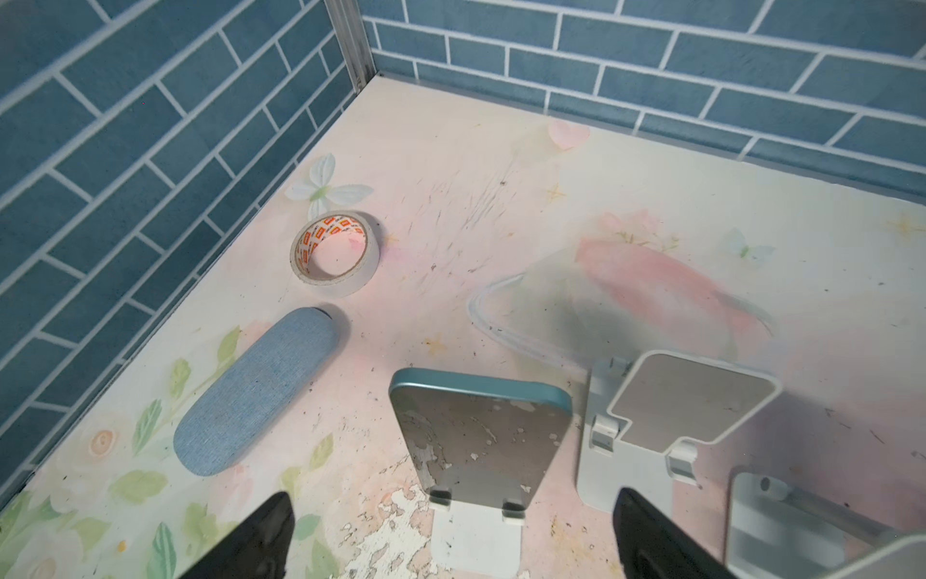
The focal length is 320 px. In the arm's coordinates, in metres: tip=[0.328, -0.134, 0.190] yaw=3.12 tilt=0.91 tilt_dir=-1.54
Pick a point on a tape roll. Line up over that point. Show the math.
Tape roll: at (339, 222)
Where the gripper would land: (461, 491)
Gap right in the picture ≈ -0.139 m
Gap up in the picture ≈ 0.262 m
Picture right, in the arm's axes = (cos(yaw), sin(yaw)) = (cos(3.12), sin(3.12)) = (-1.000, 0.022)
Picture up, in the arm's axes = (-sin(yaw), cos(yaw)) = (-0.022, -1.000)
Move = gap right × picture right + gap up × picture up = -0.139 × (-1.000, 0.022) + 0.262 × (-0.022, -1.000) = (0.133, -0.265) m
Goal = tip + move = (0.328, -0.134) + (0.133, -0.265) = (0.461, -0.399) m
Length of the move = √(0.133² + (-0.265)²) = 0.297 m
Already lined up (within 0.02 m)? 0.297 ≥ 0.02, so no
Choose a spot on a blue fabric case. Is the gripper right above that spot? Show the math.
Blue fabric case: at (262, 382)
Where the gripper would land: (461, 491)
Gap right in the picture ≈ -0.178 m
Gap up in the picture ≈ 0.082 m
Picture right, in the arm's axes = (cos(yaw), sin(yaw)) = (cos(3.12), sin(3.12)) = (-1.000, 0.022)
Picture up, in the arm's axes = (-sin(yaw), cos(yaw)) = (-0.022, -1.000)
Move = gap right × picture right + gap up × picture up = -0.178 × (-1.000, 0.022) + 0.082 × (-0.022, -1.000) = (0.176, -0.086) m
Goal = tip + move = (0.328, -0.134) + (0.176, -0.086) = (0.504, -0.220) m
Length of the move = √(0.176² + (-0.086)²) = 0.196 m
Lined up (within 0.02 m)? 0.196 ≥ 0.02, so no
